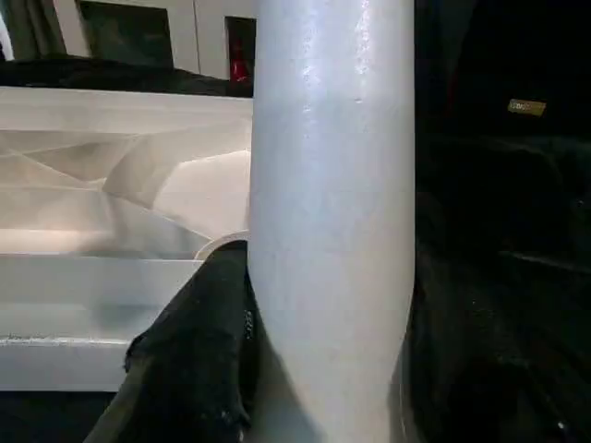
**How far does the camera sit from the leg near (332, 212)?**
Approximately 3.1 inches

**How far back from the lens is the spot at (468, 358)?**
Approximately 2.5 inches

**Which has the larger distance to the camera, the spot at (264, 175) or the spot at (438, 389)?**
The spot at (264, 175)

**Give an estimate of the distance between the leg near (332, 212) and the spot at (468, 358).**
Approximately 1.5 inches

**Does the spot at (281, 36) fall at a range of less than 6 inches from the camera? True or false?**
True

